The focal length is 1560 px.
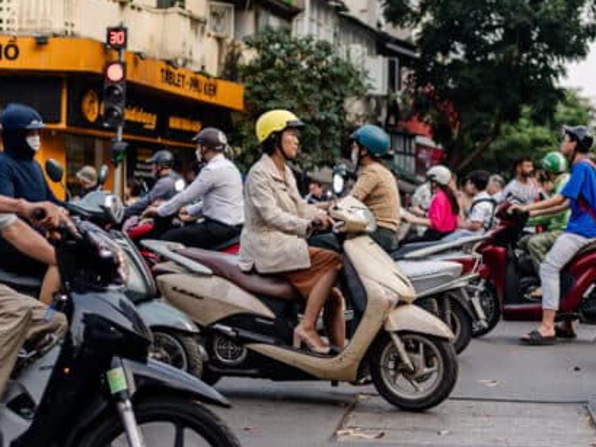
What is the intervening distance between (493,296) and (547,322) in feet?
4.65

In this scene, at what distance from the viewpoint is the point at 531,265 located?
51.2 ft

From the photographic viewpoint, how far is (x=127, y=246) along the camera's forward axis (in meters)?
7.52

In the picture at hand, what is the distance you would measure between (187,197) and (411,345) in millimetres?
2878

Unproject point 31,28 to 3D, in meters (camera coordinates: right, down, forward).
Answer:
(-4.56, -3.35, 26.40)

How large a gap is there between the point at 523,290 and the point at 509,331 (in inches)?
17.0

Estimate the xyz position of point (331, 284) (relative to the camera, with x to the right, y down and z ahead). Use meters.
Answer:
(0.20, 0.37, 9.58)

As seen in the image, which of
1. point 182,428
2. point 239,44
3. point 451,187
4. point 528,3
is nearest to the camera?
point 182,428

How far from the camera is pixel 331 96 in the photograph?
33.9 meters

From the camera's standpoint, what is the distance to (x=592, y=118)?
3083 inches

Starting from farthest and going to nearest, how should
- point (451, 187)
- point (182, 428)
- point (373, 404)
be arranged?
point (451, 187), point (373, 404), point (182, 428)

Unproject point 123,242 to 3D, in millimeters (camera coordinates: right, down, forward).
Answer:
(-811, 88, 7196)

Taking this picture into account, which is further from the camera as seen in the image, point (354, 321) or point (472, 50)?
point (472, 50)

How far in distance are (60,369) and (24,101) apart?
2219 cm

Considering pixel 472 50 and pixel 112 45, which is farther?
pixel 472 50

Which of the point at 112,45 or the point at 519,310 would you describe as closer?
the point at 519,310

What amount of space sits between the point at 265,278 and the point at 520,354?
4004mm

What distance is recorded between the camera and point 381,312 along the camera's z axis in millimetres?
9196

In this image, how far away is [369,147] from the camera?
1068 centimetres

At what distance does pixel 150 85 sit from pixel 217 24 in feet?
26.1

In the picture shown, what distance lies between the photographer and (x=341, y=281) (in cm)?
968

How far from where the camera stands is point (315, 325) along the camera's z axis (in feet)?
31.3

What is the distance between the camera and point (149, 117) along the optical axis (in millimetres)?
31070
